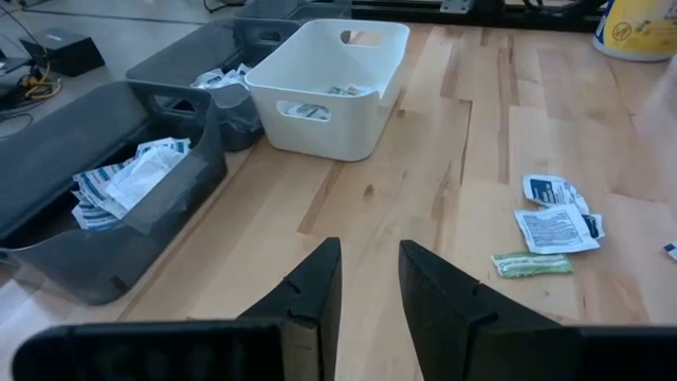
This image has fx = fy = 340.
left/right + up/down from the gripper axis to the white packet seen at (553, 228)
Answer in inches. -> Shift 6.5 inches right and 2.7 inches down.
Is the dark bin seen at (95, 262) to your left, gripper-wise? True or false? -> true
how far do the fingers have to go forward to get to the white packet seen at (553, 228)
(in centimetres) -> Estimated 16.0 centimetres.
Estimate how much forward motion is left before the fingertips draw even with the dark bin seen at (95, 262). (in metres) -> Roughly 0.107 metres ahead of the tips.
